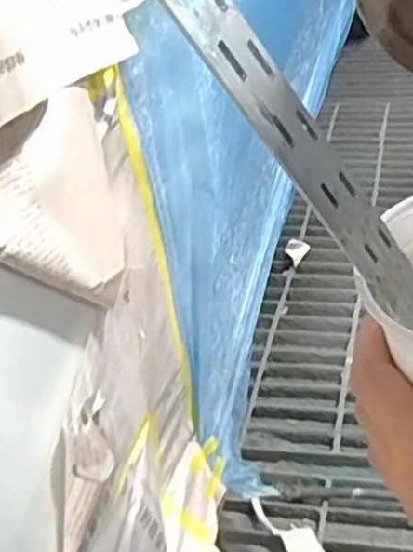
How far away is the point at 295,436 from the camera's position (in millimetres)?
1055

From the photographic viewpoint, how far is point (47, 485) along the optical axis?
19.28 inches

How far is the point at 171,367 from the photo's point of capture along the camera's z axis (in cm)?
68.4

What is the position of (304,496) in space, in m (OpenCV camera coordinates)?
(0.133, 0.285, 0.955)

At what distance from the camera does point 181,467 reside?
29.59 inches

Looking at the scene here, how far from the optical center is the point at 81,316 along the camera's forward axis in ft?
1.62

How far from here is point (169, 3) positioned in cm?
20.8

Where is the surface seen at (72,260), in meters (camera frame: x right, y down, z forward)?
(-0.079, -0.011, 0.444)

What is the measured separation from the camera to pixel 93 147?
0.46 metres

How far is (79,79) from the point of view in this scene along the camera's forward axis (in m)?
0.44

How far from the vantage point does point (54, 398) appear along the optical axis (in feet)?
1.58

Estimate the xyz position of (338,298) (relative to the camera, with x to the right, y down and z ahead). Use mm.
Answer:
(236, 38, 1251)
